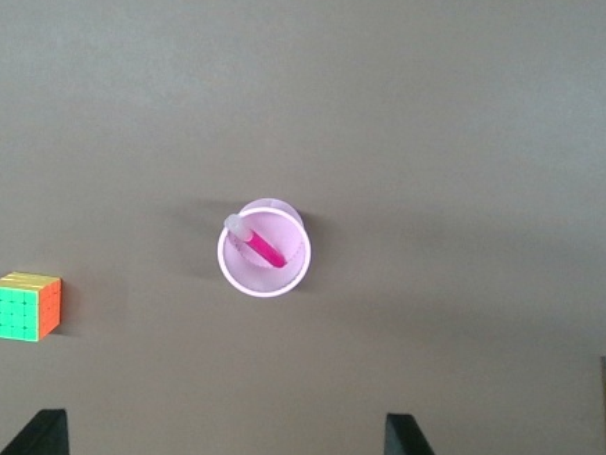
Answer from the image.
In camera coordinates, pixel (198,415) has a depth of 65.0 centimetres.
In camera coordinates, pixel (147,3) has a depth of 56.8 centimetres.
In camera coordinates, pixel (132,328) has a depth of 63.0 centimetres.
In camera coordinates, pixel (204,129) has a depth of 59.2 centimetres.
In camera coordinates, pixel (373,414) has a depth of 65.3 centimetres.
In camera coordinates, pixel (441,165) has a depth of 60.4 centimetres.
